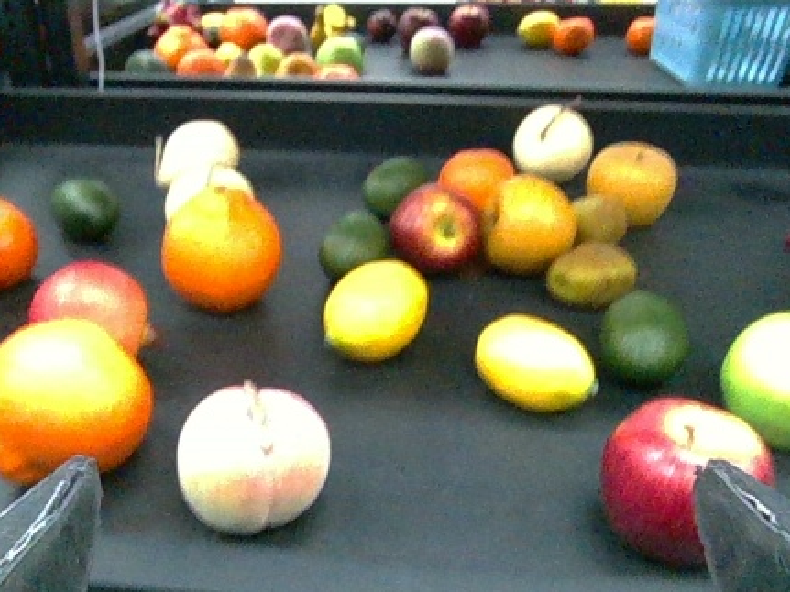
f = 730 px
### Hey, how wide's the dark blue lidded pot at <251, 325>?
can't see any dark blue lidded pot

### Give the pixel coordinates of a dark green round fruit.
<644, 336>

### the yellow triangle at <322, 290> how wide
yellow triangle not found

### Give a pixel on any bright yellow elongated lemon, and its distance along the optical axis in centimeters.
<536, 363>, 48.0 cm

